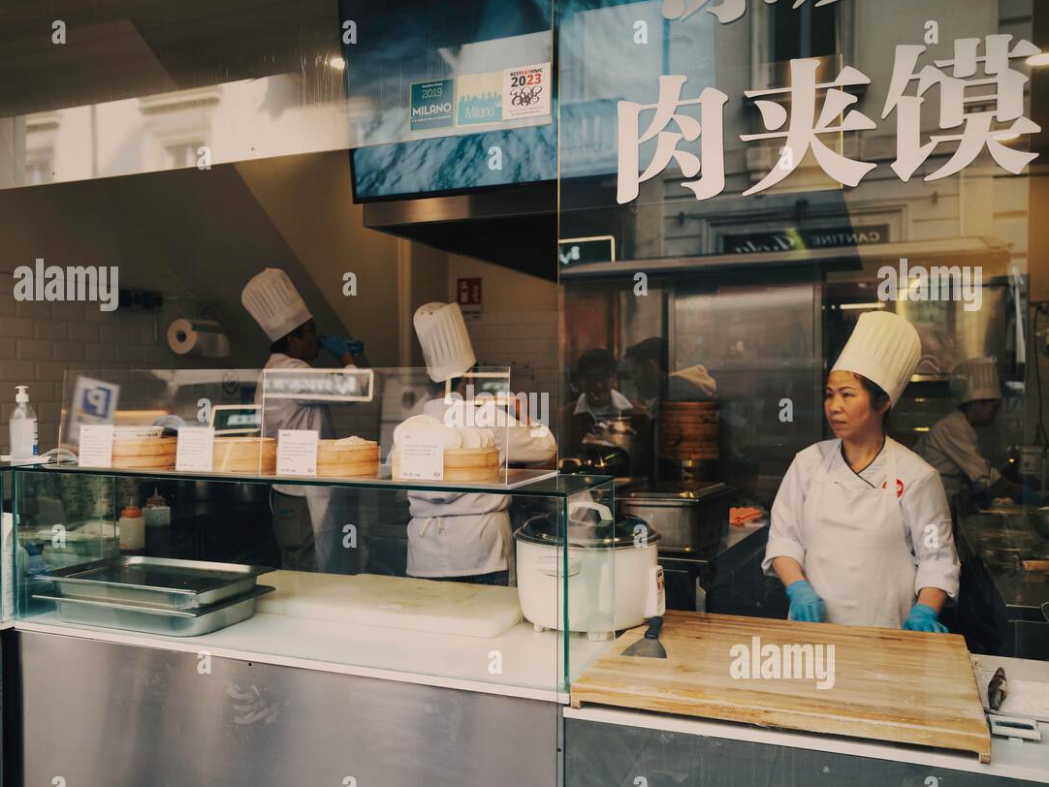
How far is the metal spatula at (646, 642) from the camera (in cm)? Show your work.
Edge pixels: (621, 654), (666, 654)
True size ≈ 8.1 cm
Size in pixels = 666 - 621 = 45 px
Focal length ≈ 950 px
Depth = focal length * true size / size in pixels = 950 * 8.1 / 45 = 171.0 cm
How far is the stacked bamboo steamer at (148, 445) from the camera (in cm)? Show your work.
Edge pixels: (112, 448), (176, 448)
True size ≈ 13.7 cm
Size in pixels = 176 - 112 = 64 px
Depth = focal length * true size / size in pixels = 950 * 13.7 / 64 = 203.4 cm
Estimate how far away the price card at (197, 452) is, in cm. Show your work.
Edge pixels: (195, 426), (195, 473)
True size ≈ 9.6 cm
Size in pixels = 473 - 426 = 47 px
Depth = focal length * true size / size in pixels = 950 * 9.6 / 47 = 194.0 cm
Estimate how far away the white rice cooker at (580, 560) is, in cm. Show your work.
Edge pixels: (514, 566), (661, 567)
True size ≈ 27.5 cm
Size in pixels = sqrt((661 - 514)^2 + (567 - 566)^2) = 147 px
Depth = focal length * true size / size in pixels = 950 * 27.5 / 147 = 177.7 cm
